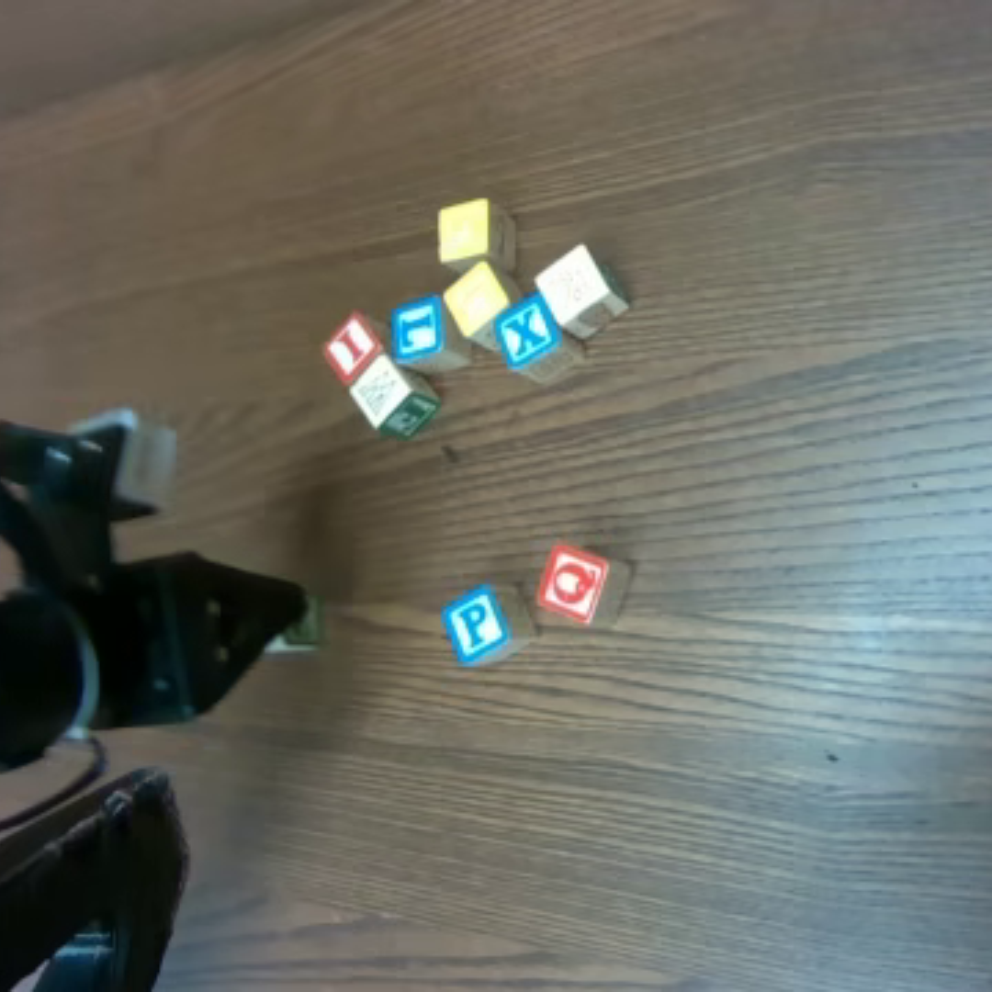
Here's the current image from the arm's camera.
Reading the photo as a north-up map, which of the block at (491, 629) or the cube at (392, 398) would you reach first when walking in from its southern edge?
Answer: the block
If the items were numbered upward starting from the bottom of the picture, which of the block at (491, 629) or the cube at (392, 398) gets the smaller number?
Answer: the block
